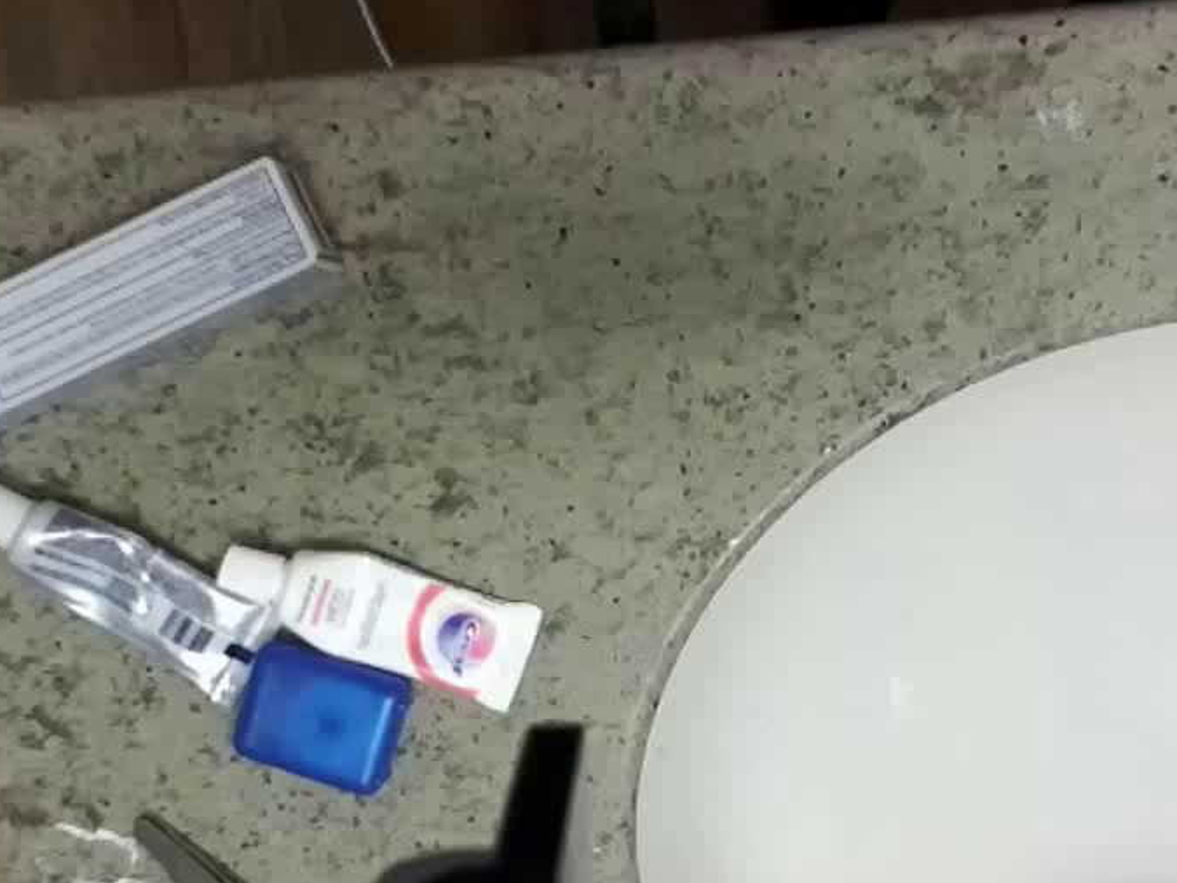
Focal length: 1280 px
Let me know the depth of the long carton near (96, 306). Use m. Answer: 0.389 metres
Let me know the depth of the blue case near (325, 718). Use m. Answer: 0.415 metres
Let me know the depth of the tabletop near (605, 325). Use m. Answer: 0.409 metres
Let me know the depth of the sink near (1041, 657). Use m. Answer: 0.438 metres
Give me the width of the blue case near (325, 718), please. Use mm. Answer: 53 millimetres
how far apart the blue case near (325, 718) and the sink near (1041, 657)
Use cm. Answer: 24.1 centimetres
